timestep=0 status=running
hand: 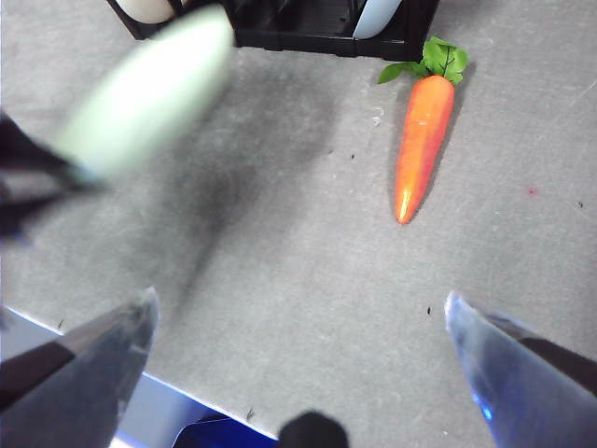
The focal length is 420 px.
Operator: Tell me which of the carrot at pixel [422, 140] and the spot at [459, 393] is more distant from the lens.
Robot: carrot at pixel [422, 140]
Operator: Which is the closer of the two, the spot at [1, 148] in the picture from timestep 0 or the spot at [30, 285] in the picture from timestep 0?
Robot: spot at [1, 148] in the picture from timestep 0
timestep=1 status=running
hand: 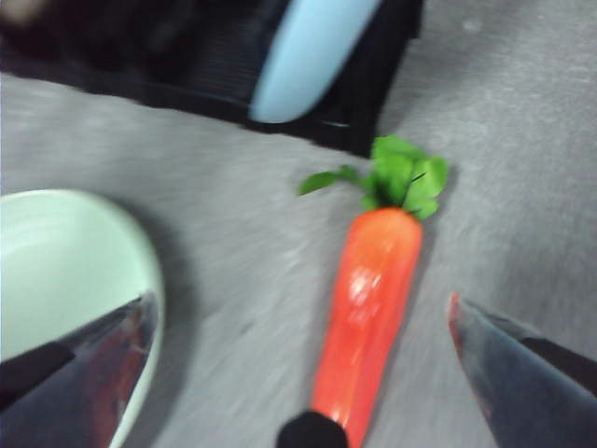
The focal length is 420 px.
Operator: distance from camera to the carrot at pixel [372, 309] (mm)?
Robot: 199
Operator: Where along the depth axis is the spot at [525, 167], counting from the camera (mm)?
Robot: 250
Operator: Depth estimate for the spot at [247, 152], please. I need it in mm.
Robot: 289
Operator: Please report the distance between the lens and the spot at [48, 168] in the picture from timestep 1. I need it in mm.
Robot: 311
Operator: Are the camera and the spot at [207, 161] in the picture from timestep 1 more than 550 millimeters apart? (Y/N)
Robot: N
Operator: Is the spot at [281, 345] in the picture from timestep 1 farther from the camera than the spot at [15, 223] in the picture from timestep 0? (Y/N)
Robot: N
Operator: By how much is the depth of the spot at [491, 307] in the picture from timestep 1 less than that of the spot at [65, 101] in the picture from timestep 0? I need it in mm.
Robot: 344
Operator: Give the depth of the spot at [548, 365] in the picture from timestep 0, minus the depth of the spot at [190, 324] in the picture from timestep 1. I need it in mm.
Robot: -154
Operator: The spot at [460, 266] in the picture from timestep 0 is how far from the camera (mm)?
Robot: 339
